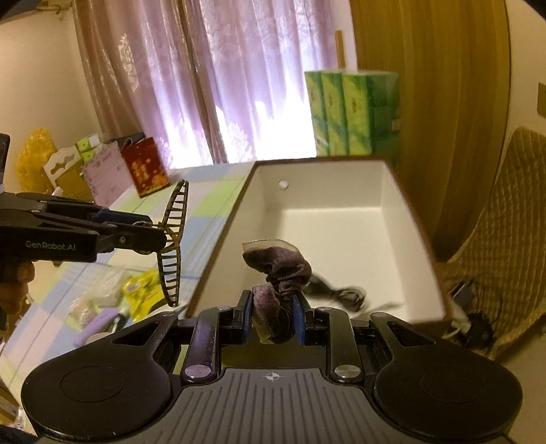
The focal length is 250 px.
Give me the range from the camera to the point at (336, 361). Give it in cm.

approx. 6.0 cm

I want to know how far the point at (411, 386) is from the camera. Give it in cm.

approx. 4.6 cm

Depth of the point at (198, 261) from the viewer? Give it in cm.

approx. 45.5 cm

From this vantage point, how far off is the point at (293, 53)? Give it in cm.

approx. 114.8 cm

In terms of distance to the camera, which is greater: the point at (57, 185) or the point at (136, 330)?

the point at (57, 185)

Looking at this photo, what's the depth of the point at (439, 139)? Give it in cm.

approx. 58.2 cm

